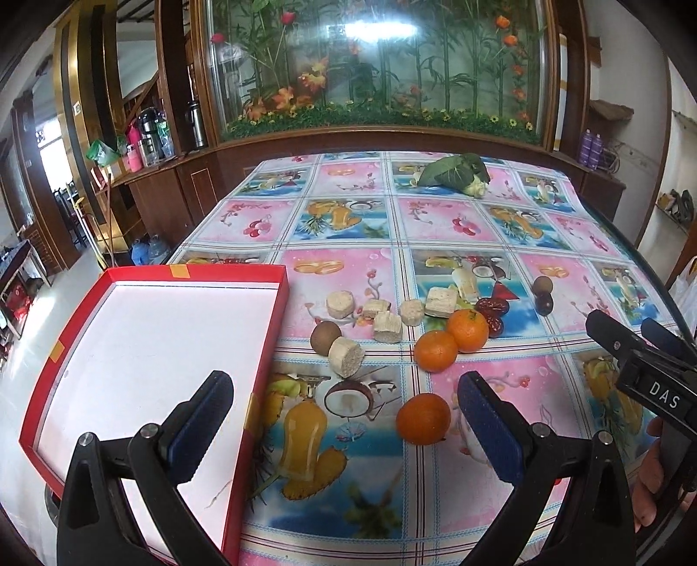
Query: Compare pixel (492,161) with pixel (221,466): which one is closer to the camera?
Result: pixel (221,466)
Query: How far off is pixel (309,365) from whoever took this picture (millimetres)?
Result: 201 millimetres
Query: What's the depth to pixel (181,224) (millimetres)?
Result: 1322 millimetres
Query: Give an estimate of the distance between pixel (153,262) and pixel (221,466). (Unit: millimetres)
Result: 1584 millimetres
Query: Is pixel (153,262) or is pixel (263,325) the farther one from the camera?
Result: pixel (153,262)
